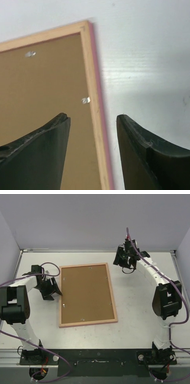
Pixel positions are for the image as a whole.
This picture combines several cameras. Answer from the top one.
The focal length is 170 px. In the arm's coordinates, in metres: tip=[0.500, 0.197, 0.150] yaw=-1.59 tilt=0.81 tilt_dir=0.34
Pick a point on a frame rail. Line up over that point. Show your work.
Frame rail: pixel (93, 79)
Going straight down, the gripper lands at: (123, 95)
Error right in the picture: about -0.049 m
Error up in the picture: about 0.026 m
Picture right, in the arm's axes = (cos(yaw), sin(yaw)) = (cos(-1.59), sin(-1.59)) = (-0.019, -1.000)
Picture up, in the arm's axes = (-sin(yaw), cos(yaw)) = (1.000, -0.019)
Move = error right * picture right + error up * picture up = -0.049 * (-0.019, -1.000) + 0.026 * (1.000, -0.019) = (0.027, 0.049) m
New position = tip + move = (0.500, 0.197) + (0.027, 0.049) = (0.527, 0.246) m
Length of the move = sqrt(0.027^2 + 0.049^2) = 0.056 m
Lined up before the move (within 0.02 m)? 0.056 >= 0.02, so no
